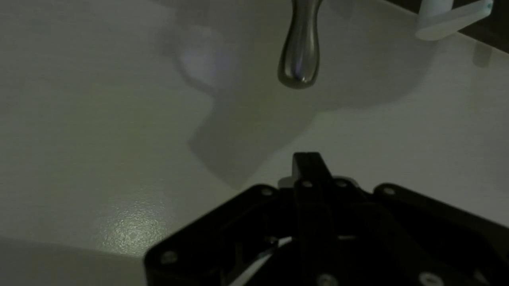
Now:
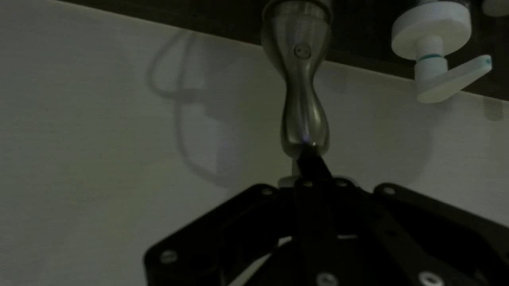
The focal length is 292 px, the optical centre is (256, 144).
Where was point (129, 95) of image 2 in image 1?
out of view
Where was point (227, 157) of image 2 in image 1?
[225, 69]
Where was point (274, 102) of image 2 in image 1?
[277, 19]
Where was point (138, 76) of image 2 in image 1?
out of view
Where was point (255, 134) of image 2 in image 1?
[255, 50]
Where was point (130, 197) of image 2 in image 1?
[130, 97]
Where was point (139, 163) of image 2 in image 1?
[139, 65]
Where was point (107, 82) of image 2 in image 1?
out of view
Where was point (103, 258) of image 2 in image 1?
[104, 149]
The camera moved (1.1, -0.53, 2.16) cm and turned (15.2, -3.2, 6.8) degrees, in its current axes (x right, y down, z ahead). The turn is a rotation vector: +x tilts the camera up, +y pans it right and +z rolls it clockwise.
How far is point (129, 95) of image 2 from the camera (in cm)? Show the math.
Match in image 1: out of view, so can't triangulate
Estimated depth ≈ 30.3 cm
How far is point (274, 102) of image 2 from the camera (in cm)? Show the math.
Match in image 1: (277, 19)
Lens distortion: small
With the camera's turn undone = (277, 19) rotated by (-15.2, 3.2, -6.8) degrees = (282, 100)
Disparity in x = 282 − 274 = 8 px, too small to triangulate
Estimated depth ≈ 32.0 cm
